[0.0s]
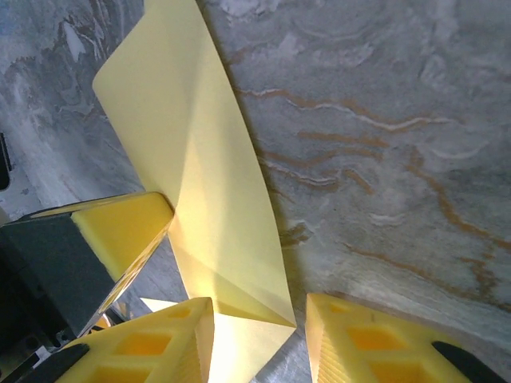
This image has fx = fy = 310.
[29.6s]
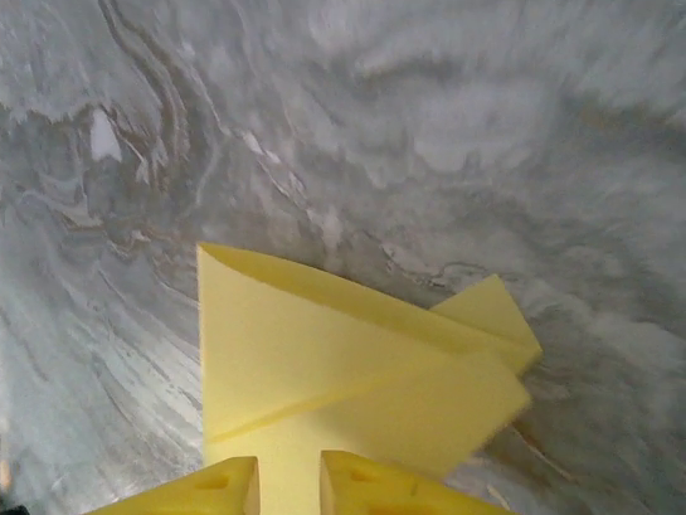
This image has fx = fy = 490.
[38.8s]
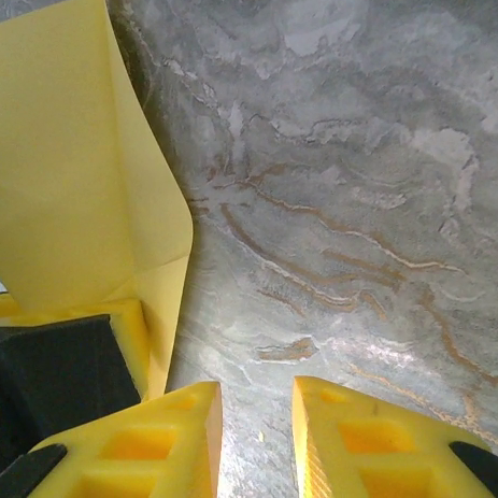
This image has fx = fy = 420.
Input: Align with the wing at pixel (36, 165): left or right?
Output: From what I can see, left.
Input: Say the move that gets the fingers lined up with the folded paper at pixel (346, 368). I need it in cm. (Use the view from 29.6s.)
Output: I'd say 1.4 cm to the right and 0.6 cm up.
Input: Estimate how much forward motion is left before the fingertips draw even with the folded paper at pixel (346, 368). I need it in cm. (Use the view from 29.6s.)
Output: Something like 2.8 cm.
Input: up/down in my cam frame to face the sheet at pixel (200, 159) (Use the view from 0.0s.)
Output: Direction: up.
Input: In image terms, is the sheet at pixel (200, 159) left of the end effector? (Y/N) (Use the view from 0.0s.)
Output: Y
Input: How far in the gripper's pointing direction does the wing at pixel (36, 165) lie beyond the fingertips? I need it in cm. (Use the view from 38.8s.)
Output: Approximately 8.2 cm.
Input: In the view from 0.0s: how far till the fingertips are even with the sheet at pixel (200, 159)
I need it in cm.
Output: Roughly 4.0 cm.
